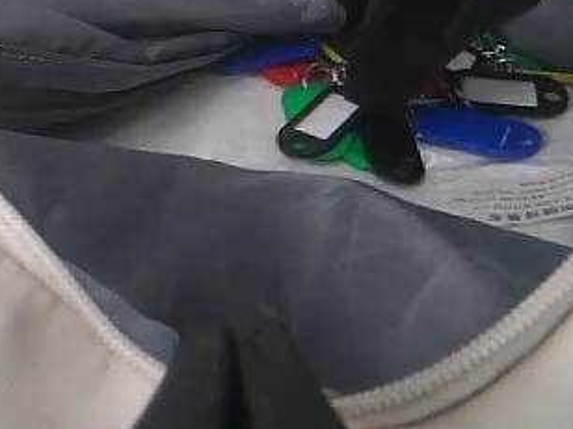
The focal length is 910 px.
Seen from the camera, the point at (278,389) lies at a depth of 0.10 m.
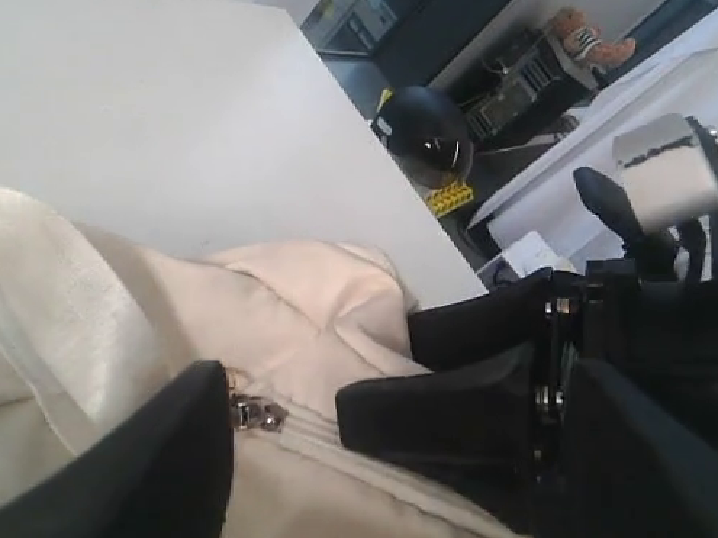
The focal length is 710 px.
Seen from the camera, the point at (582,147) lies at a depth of 2.07 m.
